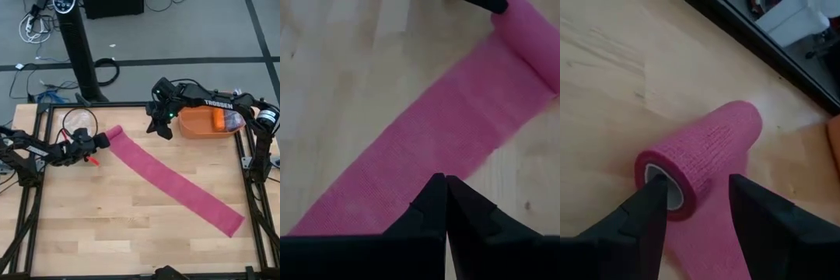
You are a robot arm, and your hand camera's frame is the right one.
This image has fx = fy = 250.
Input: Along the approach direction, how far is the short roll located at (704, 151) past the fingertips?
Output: About 1.8 centimetres.
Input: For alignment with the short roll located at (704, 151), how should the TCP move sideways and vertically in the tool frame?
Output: Right 0.4 centimetres, then up 0.9 centimetres.
